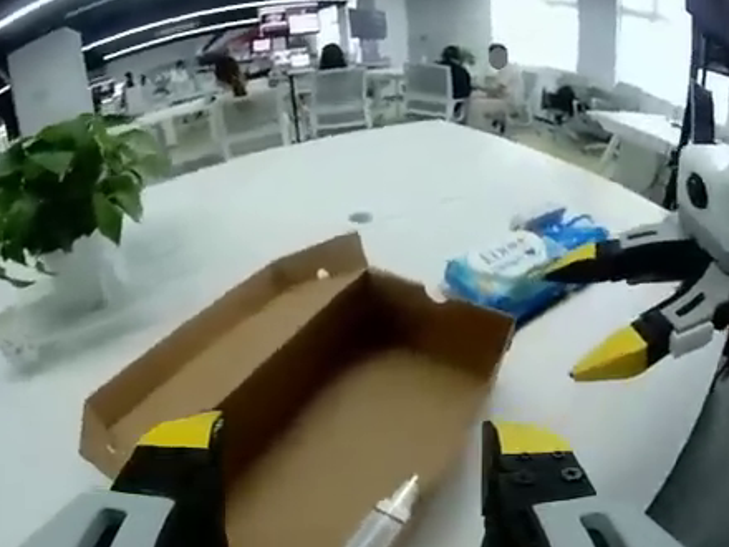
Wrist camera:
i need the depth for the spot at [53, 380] 32 centimeters
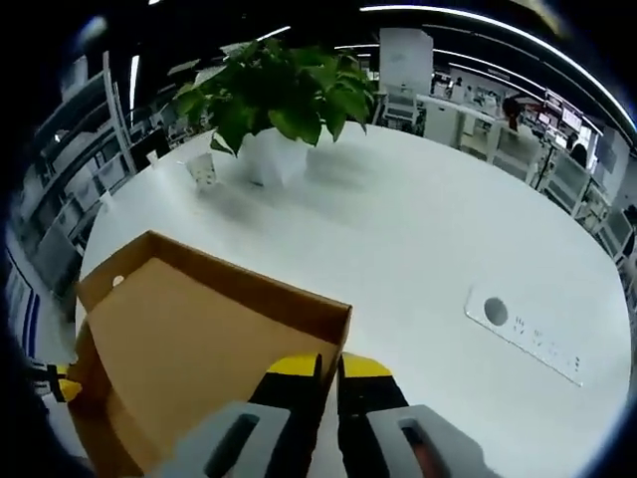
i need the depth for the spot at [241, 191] 41 centimeters
